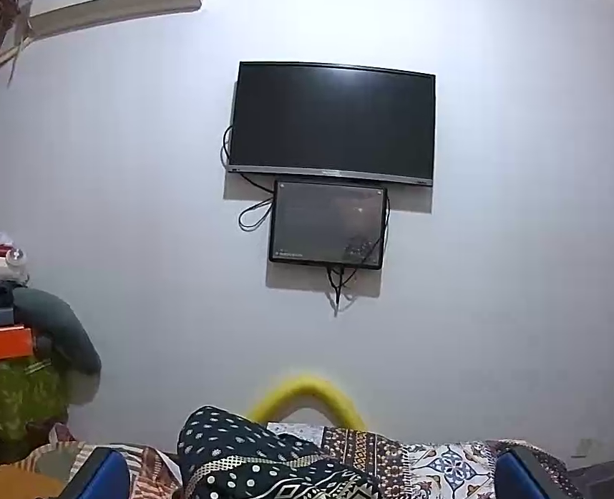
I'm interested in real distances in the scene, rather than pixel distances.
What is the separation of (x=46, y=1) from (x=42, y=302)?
1.369 meters

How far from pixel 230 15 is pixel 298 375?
4.795ft

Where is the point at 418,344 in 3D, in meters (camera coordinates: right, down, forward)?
(0.417, 0.343, 1.564)

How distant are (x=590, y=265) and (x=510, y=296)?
0.410m

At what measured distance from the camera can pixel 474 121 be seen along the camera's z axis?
1.569 m

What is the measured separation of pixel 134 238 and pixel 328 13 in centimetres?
116.4

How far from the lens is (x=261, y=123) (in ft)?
5.007

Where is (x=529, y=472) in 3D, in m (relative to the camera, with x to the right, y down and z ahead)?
(0.059, 0.056, 0.093)

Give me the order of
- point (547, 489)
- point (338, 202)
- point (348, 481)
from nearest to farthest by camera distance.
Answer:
point (547, 489)
point (348, 481)
point (338, 202)

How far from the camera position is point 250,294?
5.196 feet

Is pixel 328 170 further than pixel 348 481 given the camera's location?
Yes

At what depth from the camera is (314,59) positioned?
158.8 cm

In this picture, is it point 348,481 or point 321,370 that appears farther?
point 321,370

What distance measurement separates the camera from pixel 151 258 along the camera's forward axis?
5.227 ft

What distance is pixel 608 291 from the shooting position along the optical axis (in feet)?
5.041

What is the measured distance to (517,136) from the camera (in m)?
1.562

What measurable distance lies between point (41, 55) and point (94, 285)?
114.3 centimetres

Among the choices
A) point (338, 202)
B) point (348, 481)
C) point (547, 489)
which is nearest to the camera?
point (547, 489)

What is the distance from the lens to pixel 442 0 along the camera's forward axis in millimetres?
1583

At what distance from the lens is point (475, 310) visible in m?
1.557

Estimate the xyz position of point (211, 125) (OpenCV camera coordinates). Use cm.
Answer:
(-35.6, -47.7, 159.5)

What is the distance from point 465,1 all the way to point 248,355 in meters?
1.717
